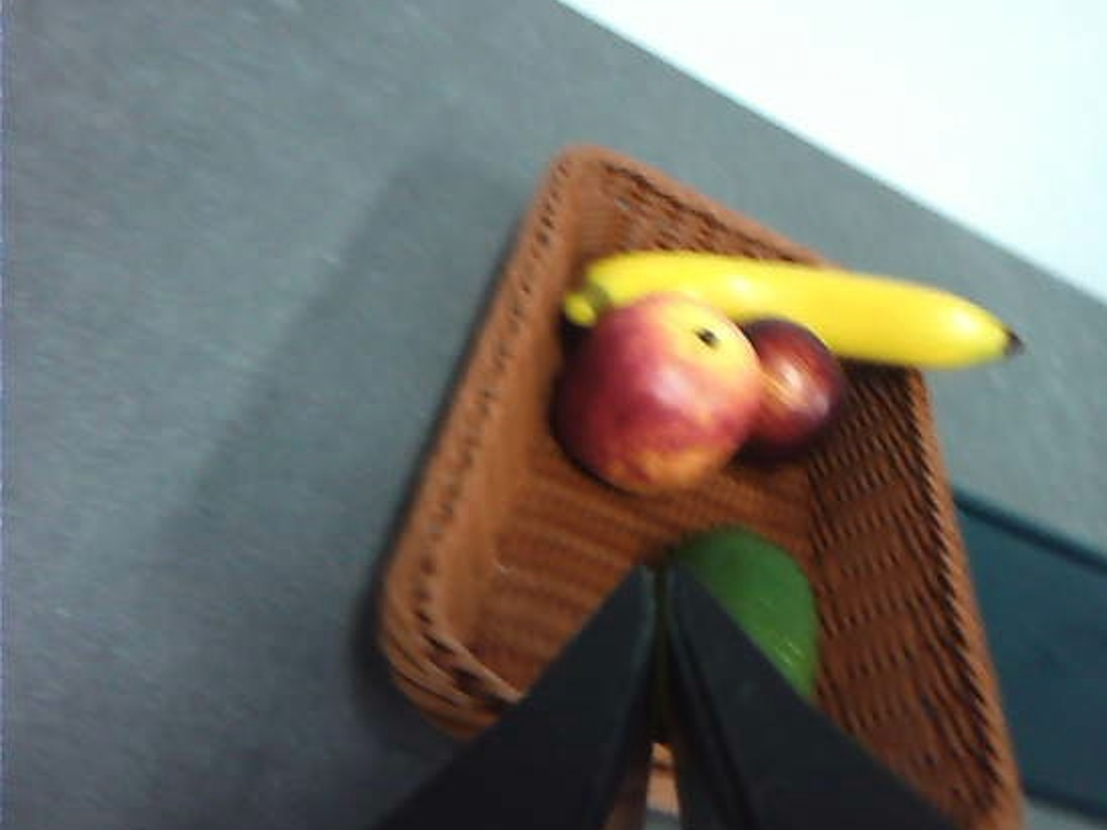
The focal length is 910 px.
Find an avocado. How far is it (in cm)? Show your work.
Position in the image: (760, 604)
Opposite edges: (709, 533), (819, 651)
Size in pixels = sqrt((819 - 709)^2 + (651 - 533)^2) = 161 px
Real size: about 4.9 cm
Distance from the camera = focal length * real size / size in pixels = 910 * 4.9 / 161 = 27.7 cm
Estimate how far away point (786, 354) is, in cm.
36.4
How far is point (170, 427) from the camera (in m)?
0.285
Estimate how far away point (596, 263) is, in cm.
41.0
